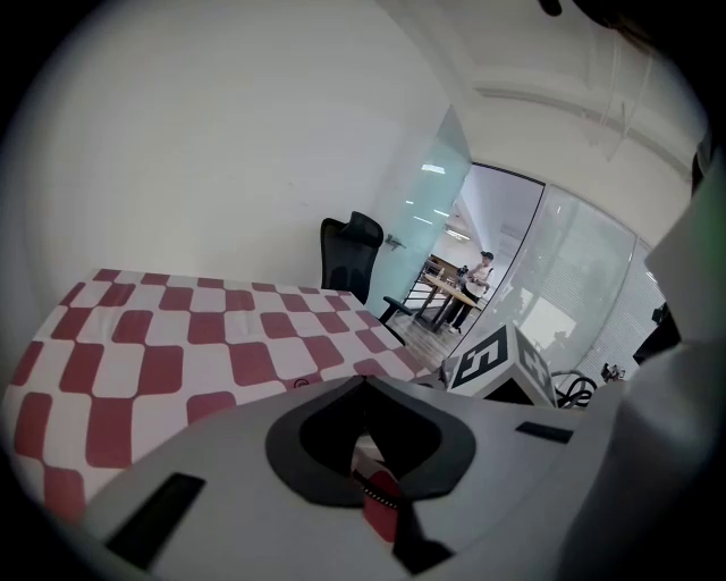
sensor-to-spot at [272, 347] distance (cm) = 27.8
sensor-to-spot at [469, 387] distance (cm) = 9.8
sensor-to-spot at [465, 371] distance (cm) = 11.9
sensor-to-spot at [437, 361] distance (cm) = 196.3
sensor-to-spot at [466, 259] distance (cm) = 309.9
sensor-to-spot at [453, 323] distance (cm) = 320.8
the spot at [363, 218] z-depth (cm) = 102.2
